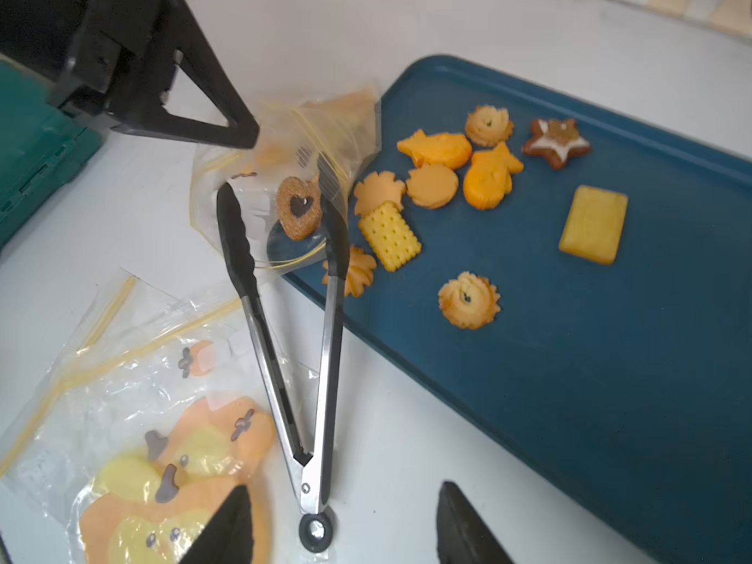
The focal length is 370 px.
Taking its longest dimension, the rectangular cracker @ (393, 241) measures about 4.9cm.
Edge to edge, the rectangular cracker @ (393, 241) spans 3.4cm.
The distance from the camera to the blue tray @ (658, 375) comes out to 24.0cm.
